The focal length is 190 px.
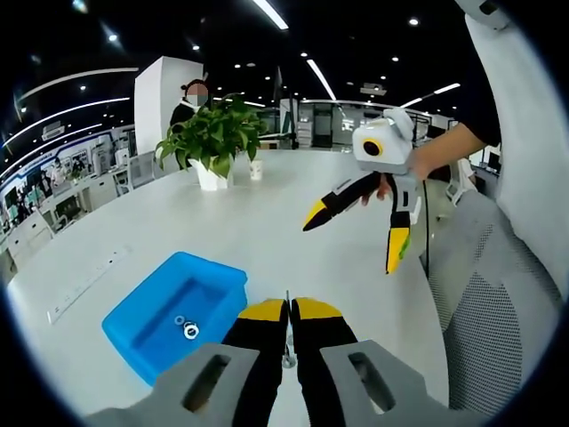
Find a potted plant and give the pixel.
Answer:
(212, 141)

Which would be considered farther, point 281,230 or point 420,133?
point 420,133

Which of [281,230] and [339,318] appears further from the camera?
[281,230]

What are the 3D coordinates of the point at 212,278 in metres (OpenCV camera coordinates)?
(-0.102, 0.086, 0.227)

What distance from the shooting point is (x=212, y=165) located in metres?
0.543

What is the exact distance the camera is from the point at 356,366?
0.048 m

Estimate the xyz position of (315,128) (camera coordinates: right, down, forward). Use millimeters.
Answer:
(845, -2683, 5393)

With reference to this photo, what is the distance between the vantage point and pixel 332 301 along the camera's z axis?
224mm

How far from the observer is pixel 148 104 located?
6.861ft

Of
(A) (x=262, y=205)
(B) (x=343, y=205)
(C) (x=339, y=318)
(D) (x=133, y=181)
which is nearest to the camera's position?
(C) (x=339, y=318)

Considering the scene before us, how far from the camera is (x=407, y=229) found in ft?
0.579

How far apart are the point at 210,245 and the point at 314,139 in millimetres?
5823

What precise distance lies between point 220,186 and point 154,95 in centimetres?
298.7

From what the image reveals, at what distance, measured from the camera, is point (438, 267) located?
9.36 inches

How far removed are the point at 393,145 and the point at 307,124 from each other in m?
5.923

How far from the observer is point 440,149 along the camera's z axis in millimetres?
205

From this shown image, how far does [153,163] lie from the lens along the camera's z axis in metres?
1.943

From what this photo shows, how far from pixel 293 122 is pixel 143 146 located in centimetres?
272.2
